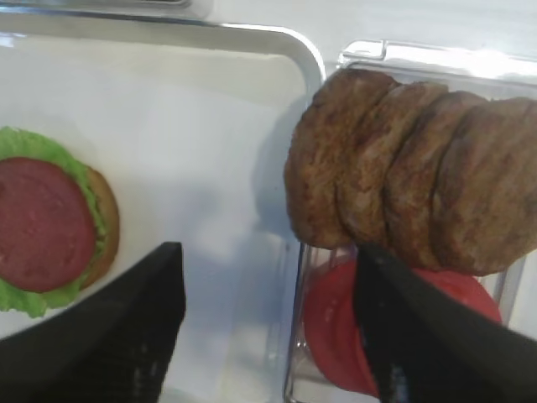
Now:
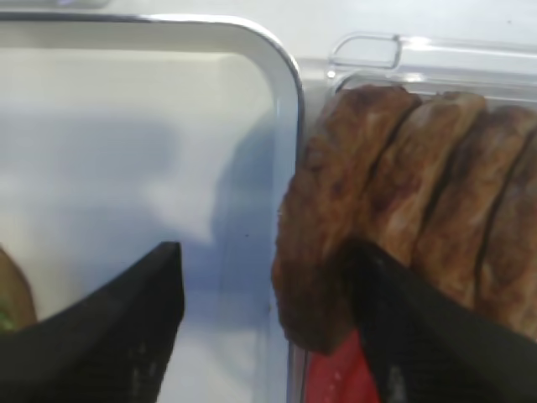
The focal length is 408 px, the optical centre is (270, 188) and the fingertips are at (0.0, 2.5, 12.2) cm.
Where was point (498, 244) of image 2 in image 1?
[444, 178]
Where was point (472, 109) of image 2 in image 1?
[436, 91]
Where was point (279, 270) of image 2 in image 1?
[289, 168]
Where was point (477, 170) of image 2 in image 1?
[430, 124]
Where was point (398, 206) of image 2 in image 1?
[372, 142]
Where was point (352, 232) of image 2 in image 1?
[341, 157]
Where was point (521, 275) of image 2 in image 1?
[457, 200]
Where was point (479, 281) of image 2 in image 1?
[432, 207]
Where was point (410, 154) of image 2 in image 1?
[385, 111]
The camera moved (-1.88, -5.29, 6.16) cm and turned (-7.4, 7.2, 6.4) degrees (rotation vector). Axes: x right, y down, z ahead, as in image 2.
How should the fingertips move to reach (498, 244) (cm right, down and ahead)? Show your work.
Same point in image 1: (444, 178)
Lens distortion: small
Without the rotation = (444, 178) rotated by (7.4, -7.2, -6.4) degrees = (383, 110)
Disparity in y = 110 − 244 = -134 px
Pixels from centre = 110 − 188 = -78 px
Depth = (focal length × move down − pixels from centre × move ahead) ÷ disparity = (408 × (-5.29) − (-78) × 6.16) ÷ (-134) = (-2158.32 − (-480.48)) ÷ (-134) = -1677.84 ÷ (-134) = 12.5 cm
Right of the camera = (x − centre x) × depth ÷ focal length = (498 − 270) × 12.5 ÷ 408 = 7.0 cm
Down from the camera = (y − centre y) × depth ÷ focal length = (244 − 188) × 12.5 ÷ 408 = 1.7 cm
Offset = (right, down, depth) − fingertips = (7.0, 1.7, 12.5) − (0.0, 2.5, 12.2) = (7.0, -0.8, 0.3) cm
If I closed now, would that point be between the fingertips? no
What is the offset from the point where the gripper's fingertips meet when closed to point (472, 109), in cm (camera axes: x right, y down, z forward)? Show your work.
Same point in image 1: (436, 91)
Lens distortion: small
Without the rotation = (436, 91) rotated by (7.4, -7.2, -6.4) degrees = (370, 23)
Disparity in x = 370 − 472 = -102 px
Pixels from centre = 370 − 270 = 100 px
Depth = (focal length × move right − pixels from centre × move ahead) ÷ disparity = (408 × (-1.88) − 100 × 6.16) ÷ (-102) = (-767.04 − 616) ÷ (-102) = -1383.04 ÷ (-102) = 13.6 cm
Right of the camera = (x − centre x) × depth ÷ focal length = (472 − 270) × 13.6 ÷ 408 = 6.7 cm
Down from the camera = (y − centre y) × depth ÷ focal length = (109 − 188) × 13.6 ÷ 408 = -2.6 cm
Offset = (right, down, depth) − fingertips = (6.7, -2.6, 13.6) − (0.0, 2.5, 12.2) = (6.7, -5.1, 1.4) cm
If I closed now, would that point be between the fingertips? no
